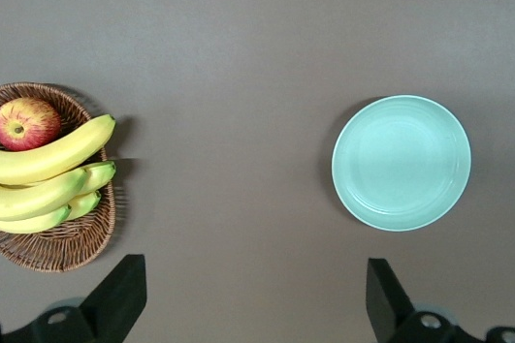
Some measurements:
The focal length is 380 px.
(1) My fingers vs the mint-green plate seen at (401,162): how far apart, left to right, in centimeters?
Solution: right 18.7 centimeters
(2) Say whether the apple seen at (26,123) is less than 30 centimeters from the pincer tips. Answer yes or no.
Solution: no
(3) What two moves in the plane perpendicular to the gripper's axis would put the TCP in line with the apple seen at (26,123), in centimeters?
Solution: left 31.3 centimeters; up 5.2 centimeters
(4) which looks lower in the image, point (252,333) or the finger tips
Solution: point (252,333)
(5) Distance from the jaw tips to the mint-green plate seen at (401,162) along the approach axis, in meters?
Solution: 0.388 meters
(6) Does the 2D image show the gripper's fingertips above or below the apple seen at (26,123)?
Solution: below
